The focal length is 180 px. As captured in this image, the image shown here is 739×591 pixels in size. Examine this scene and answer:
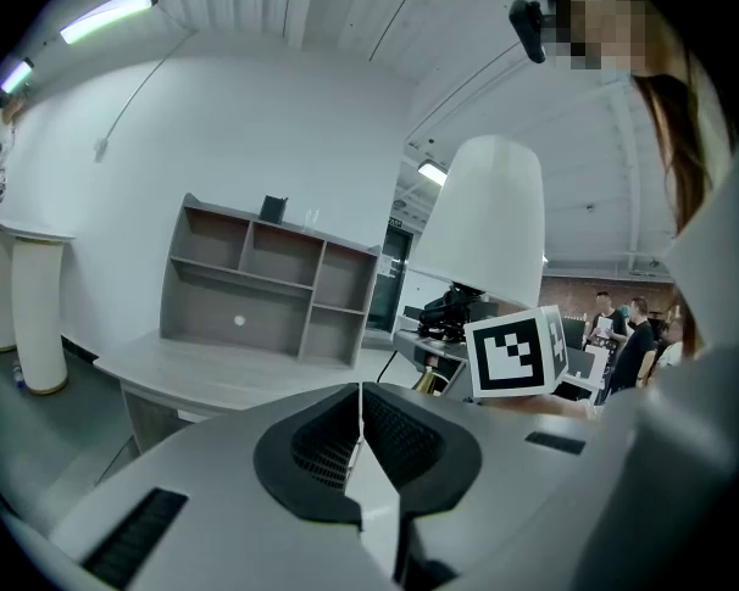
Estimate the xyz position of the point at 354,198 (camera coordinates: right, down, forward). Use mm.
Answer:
(-76, -511, 893)

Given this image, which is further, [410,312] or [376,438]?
[410,312]

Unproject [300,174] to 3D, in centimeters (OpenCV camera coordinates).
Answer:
(-33.2, -59.7, 77.5)

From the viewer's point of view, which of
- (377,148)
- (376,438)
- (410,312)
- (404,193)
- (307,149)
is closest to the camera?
(376,438)

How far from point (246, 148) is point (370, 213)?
72.6 cm

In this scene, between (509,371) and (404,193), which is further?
(404,193)

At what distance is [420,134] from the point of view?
161.6 centimetres

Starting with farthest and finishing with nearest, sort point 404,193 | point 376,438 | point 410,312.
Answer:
point 410,312
point 404,193
point 376,438

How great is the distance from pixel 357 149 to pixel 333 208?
412mm

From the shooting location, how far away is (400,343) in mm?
240

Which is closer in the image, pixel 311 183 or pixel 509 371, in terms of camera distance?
pixel 509 371

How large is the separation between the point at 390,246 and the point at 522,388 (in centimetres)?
384.6

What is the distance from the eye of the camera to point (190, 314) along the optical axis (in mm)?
615

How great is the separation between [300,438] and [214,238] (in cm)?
91.9

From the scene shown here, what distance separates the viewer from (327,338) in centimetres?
89.5

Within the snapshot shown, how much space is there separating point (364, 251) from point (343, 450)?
0.762 metres

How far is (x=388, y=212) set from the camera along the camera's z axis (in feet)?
3.219

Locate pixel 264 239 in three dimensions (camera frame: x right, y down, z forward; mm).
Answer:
(-467, -252, 729)

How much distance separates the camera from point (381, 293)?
3.765 meters

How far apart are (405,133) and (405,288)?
310.8 centimetres

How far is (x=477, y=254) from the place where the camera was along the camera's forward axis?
0.160 meters

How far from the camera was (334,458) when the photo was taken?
0.247ft

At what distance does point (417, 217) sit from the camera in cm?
361.5
